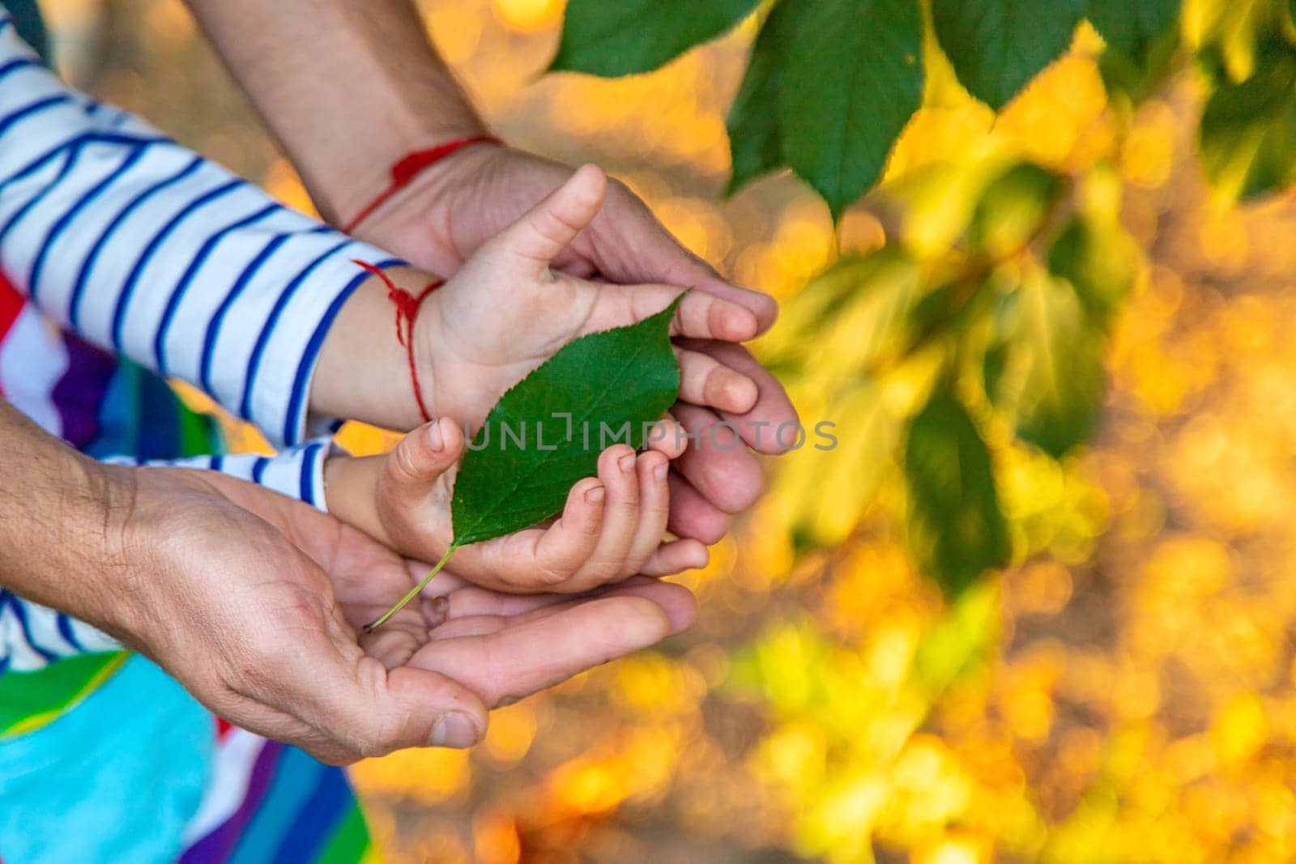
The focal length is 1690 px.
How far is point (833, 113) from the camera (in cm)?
41.5
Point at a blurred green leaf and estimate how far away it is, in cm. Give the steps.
Position in the image: (952, 495)
Opposite edges: (939, 389), (965, 589)
Apparent span = sqrt((965 - 939)^2 + (589 - 389)^2) = 202 px
Real span: about 7.0 cm
Distance = focal length * real span / apparent span = 1690 * 7.0 / 202 = 58.6 cm
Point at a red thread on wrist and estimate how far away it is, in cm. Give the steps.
Position in the image: (407, 320)
Opposite edges: (373, 265), (428, 421)
Apparent span = sqrt((428 - 373)^2 + (421 - 265)^2) = 165 px
Real span: about 5.2 cm
Distance = focal length * real span / apparent span = 1690 * 5.2 / 165 = 53.3 cm
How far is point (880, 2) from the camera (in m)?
0.414
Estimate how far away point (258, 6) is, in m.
0.580
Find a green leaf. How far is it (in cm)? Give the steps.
Position in the image: (560, 432)
Opposite edges: (366, 626), (682, 294)
Apparent span = sqrt((682 - 366)^2 + (626 - 294)^2) = 458 px
Real span: about 13.0 cm
Distance = focal length * real span / apparent span = 1690 * 13.0 / 458 = 48.0 cm
